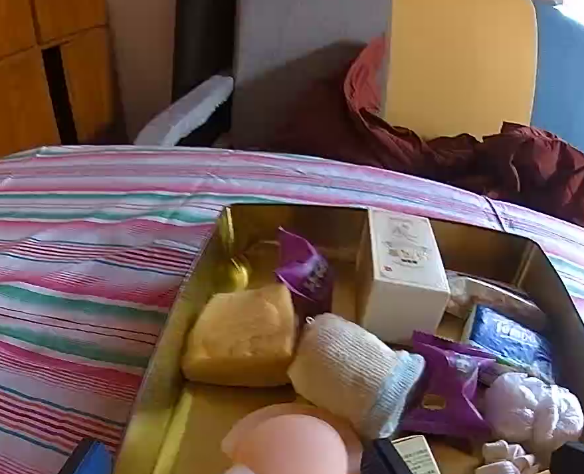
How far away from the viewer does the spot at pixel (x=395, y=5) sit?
853 mm
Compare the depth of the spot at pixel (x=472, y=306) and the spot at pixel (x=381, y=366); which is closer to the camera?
the spot at pixel (x=381, y=366)
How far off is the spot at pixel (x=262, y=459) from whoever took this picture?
163 mm
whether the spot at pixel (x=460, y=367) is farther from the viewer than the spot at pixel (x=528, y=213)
no
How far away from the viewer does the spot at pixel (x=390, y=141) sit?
713 mm
